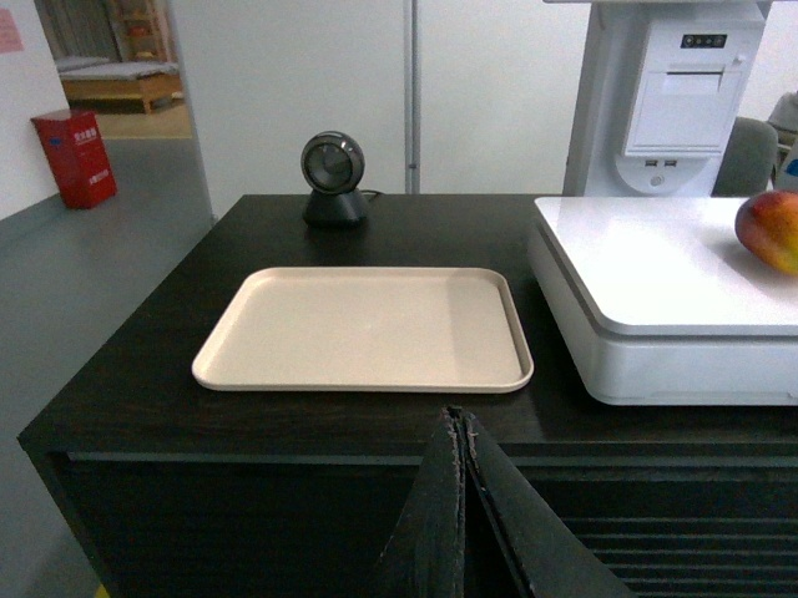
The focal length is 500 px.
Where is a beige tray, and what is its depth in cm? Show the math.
Position in the image: (301, 329)
Endpoints: (213, 330), (521, 330)
Span in pixels = 521 − 213 = 308 px
Actual span ≈ 30.1 cm
Distance = focal length × actual span ÷ span in pixels = 500 × 30.1 ÷ 308 = 48.9 cm
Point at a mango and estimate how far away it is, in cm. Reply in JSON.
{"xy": [766, 223], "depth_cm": 41.7}
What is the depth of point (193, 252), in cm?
67.8
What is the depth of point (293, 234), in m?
0.724
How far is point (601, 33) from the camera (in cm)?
58.8
